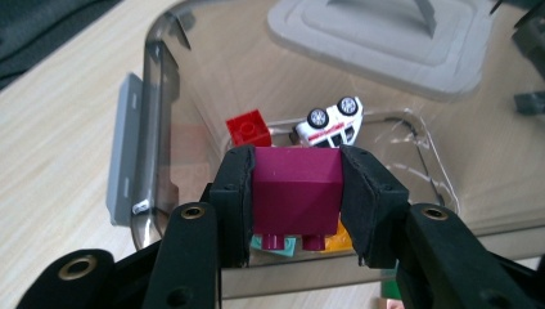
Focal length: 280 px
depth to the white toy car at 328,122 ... 0.225 meters.
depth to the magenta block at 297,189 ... 0.093 meters.
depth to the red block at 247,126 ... 0.247 meters.
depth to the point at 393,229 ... 0.075 meters.
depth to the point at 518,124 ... 0.271 meters.
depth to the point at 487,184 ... 0.247 meters.
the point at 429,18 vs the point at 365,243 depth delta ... 0.237 meters.
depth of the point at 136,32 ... 0.338 meters.
